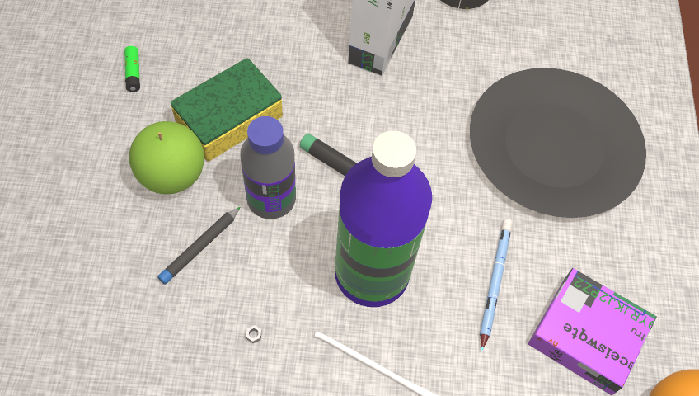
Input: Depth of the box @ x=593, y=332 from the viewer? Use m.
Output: 0.670
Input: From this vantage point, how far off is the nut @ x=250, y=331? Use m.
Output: 0.682
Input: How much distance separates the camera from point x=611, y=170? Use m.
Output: 0.773
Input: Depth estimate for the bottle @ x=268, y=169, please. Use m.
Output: 0.664
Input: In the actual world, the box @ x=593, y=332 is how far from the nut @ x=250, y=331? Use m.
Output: 0.299
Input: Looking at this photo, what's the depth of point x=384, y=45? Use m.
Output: 0.782
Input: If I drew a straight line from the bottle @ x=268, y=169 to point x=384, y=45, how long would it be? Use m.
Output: 0.204
